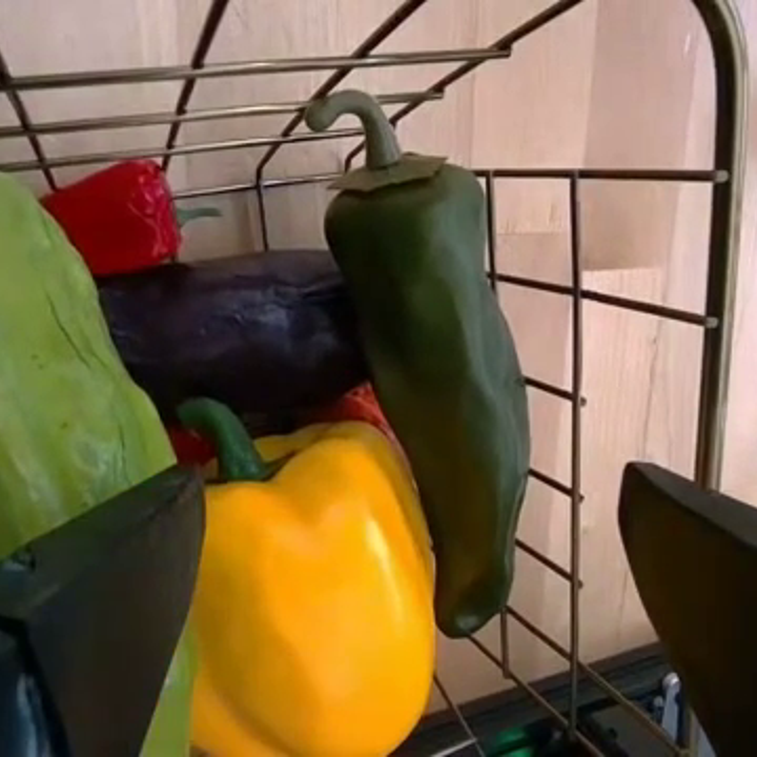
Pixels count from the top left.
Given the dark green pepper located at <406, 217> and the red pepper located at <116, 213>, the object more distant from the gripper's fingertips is the red pepper.
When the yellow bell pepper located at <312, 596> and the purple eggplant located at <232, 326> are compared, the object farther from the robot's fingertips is the purple eggplant.
